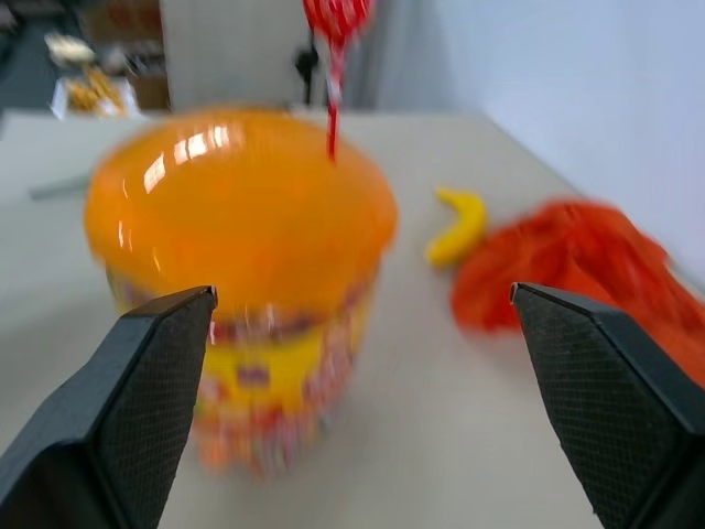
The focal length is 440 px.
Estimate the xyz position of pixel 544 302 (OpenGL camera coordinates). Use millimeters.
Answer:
(42, -8, -92)

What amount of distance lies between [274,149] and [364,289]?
69 millimetres

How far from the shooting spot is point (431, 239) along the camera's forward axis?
1.523 ft

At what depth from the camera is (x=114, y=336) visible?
0.233ft

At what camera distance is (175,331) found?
0.080 meters

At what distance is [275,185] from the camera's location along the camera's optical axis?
16.6cm

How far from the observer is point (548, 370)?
0.089 m

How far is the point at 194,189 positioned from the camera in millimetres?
161

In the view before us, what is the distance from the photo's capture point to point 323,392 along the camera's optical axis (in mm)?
223

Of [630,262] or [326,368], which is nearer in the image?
[326,368]

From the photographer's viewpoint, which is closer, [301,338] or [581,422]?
[581,422]

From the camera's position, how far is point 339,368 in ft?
0.718

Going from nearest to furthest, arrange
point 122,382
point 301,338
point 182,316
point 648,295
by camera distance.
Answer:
point 122,382 < point 182,316 < point 301,338 < point 648,295

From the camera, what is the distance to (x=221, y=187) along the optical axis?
6.36 inches

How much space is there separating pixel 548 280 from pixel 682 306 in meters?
0.124

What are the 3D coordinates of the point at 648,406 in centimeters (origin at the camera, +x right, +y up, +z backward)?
(4.3, -2.0, -6.1)

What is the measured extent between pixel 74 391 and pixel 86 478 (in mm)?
12

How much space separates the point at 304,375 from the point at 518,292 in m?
0.116

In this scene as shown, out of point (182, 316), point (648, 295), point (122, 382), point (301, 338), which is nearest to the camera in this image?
point (122, 382)

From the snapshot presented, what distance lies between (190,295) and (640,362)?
3.27 inches

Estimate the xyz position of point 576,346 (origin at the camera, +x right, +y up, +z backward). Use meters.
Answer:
(0.042, -0.015, -0.078)

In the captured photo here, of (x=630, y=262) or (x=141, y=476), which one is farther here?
(x=630, y=262)
